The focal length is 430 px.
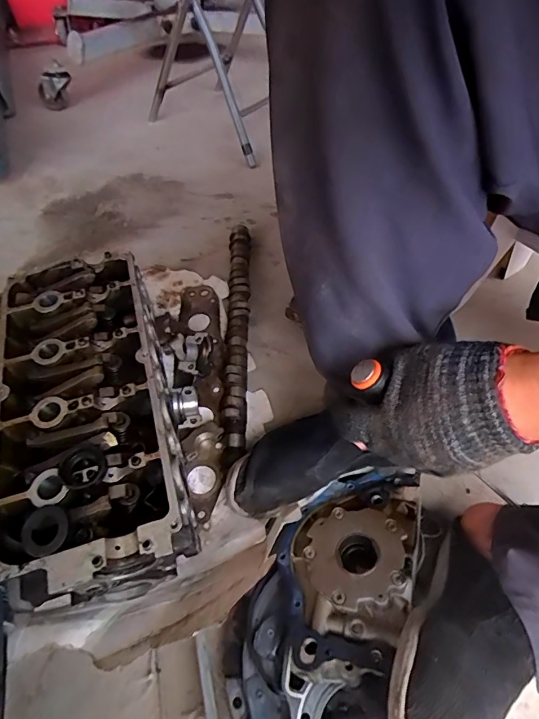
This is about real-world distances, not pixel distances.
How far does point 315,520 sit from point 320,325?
0.23 metres

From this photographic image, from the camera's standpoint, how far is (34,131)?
101.7 cm

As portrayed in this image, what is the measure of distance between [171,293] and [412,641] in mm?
568

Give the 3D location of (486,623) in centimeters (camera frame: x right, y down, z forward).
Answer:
(16.8, 20.4, 33.1)

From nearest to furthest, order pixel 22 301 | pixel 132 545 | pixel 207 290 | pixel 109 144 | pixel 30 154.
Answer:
pixel 132 545
pixel 22 301
pixel 207 290
pixel 30 154
pixel 109 144

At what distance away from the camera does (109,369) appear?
514mm

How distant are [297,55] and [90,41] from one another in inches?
47.48

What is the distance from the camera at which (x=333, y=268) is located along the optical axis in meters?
0.28

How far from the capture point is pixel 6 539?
1.250 feet

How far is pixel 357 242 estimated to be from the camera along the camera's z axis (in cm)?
26.6

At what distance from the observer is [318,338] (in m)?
0.35

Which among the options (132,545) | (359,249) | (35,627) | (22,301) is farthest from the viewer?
(22,301)

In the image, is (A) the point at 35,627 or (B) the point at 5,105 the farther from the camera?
(B) the point at 5,105

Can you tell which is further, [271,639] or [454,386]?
[271,639]

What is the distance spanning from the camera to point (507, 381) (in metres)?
0.26

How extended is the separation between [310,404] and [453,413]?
317 mm

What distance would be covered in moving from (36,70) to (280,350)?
1.42 meters

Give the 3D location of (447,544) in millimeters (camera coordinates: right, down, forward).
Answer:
(186, 193, 447)

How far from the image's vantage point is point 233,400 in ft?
1.80

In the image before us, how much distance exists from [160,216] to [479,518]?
2.416 feet

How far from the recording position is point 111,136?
3.691 feet

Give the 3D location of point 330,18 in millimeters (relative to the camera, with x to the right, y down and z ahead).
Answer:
(26, -147, 185)

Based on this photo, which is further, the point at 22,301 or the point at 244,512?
the point at 22,301
